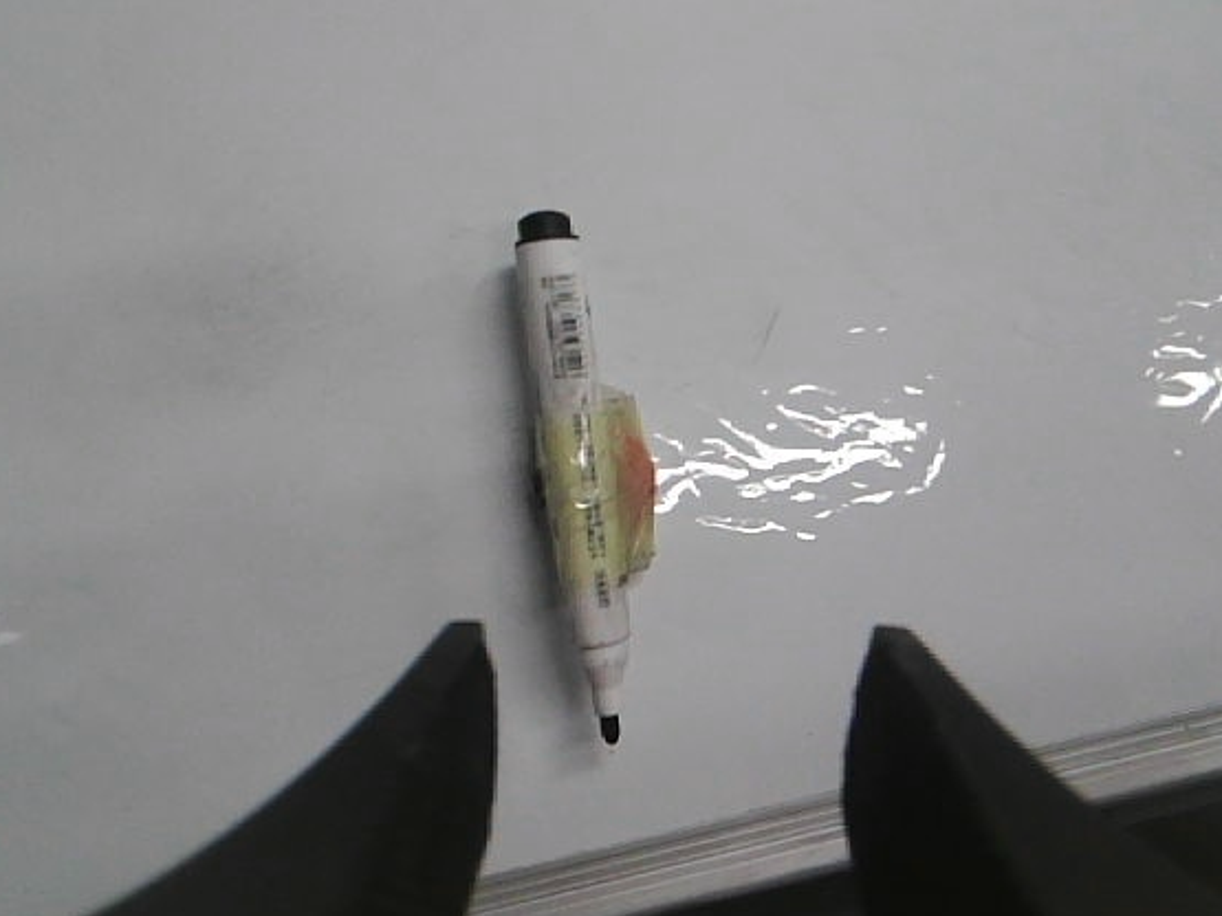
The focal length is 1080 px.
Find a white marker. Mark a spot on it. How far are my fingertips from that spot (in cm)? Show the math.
Where the fingertips would meet: at (675, 700), depth ≈ 11.6 cm
White marker: at (575, 437), depth ≈ 25.9 cm
Ahead = object depth − fingertip depth = 25.9 − 11.6 = 14.3 cm
Right of the fingertips ≈ -2.4 cm
Down from the fingertips ≈ -2.2 cm
Distance = √(ahead² + right² + down²) = √(14.3² + (-2.4)² + (-2.2)²) = 14.7 cm
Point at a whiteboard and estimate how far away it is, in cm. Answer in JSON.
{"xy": [1033, 170], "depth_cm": 30.3}
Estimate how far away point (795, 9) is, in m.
0.29
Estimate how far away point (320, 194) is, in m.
0.27
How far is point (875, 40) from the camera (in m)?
0.29
